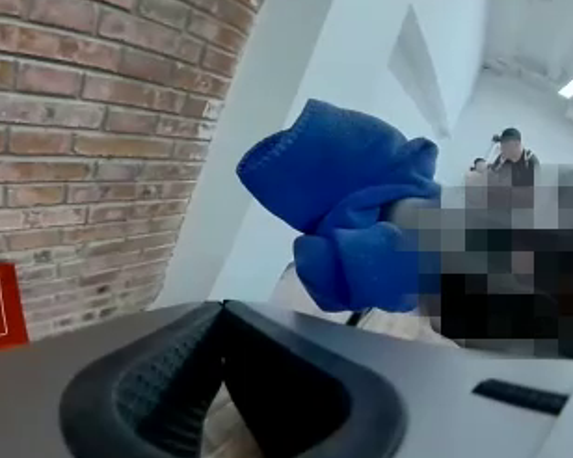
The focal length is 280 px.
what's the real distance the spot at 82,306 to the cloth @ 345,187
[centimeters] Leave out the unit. 88.4
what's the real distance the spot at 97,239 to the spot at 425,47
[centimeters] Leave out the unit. 159.4
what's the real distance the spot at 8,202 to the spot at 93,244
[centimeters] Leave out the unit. 25.2
